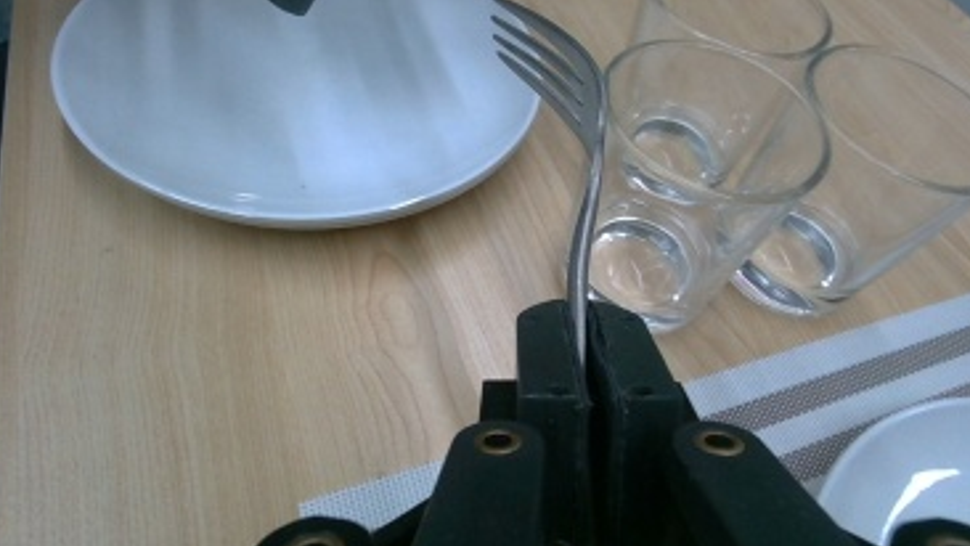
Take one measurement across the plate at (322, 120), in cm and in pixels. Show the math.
True span ≈ 18.2 cm
Edge pixels: (62, 111), (534, 111)
Apparent span = 534 - 62 = 472 px
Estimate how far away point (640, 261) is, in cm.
19.4
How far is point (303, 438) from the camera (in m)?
0.19
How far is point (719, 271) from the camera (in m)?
0.19
